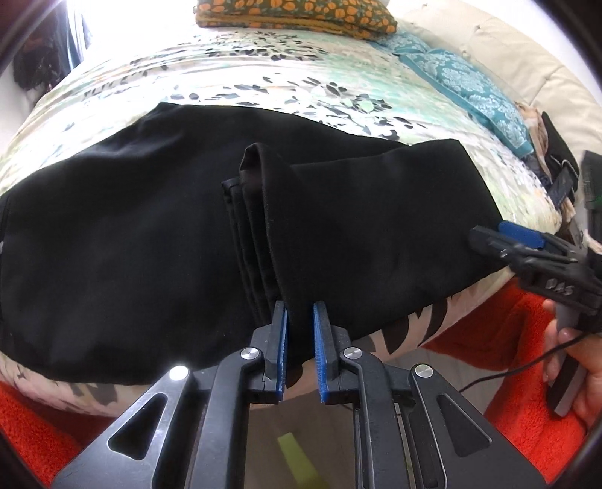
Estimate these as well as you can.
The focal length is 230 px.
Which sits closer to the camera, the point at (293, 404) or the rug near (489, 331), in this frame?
The rug near (489, 331)
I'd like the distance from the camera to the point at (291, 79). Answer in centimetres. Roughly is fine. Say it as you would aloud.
Thirty-four centimetres
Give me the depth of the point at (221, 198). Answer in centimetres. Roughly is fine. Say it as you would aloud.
Sixteen centimetres
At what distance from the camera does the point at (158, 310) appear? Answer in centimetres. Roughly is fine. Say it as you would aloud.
Twelve centimetres
